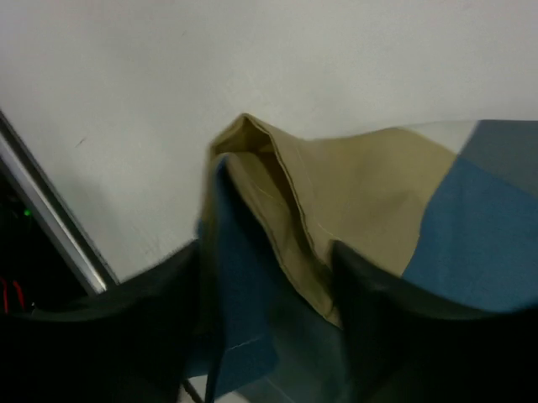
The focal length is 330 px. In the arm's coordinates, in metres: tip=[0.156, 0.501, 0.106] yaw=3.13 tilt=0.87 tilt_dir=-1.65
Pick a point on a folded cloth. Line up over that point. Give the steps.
Folded cloth: pixel (379, 185)
Where the gripper would land: (258, 230)
Error right in the image ≈ 0.083 m
Error up in the image ≈ 0.032 m
Image right, in the arm's axes = (cos(yaw), sin(yaw)) = (cos(3.13), sin(3.13)) = (-1.000, 0.012)
Image up, in the arm's axes = (-sin(yaw), cos(yaw)) = (-0.012, -1.000)
Move = error right × image right + error up × image up = 0.083 × (-1.000, 0.012) + 0.032 × (-0.012, -1.000) = (-0.083, -0.031) m
New position = tip + move = (0.156, 0.501) + (-0.083, -0.031) = (0.073, 0.470) m
Distance to move = √((-0.083)² + (-0.031)²) = 0.089 m
Already lined up (within 0.02 m)? 0.089 ≥ 0.02, so no
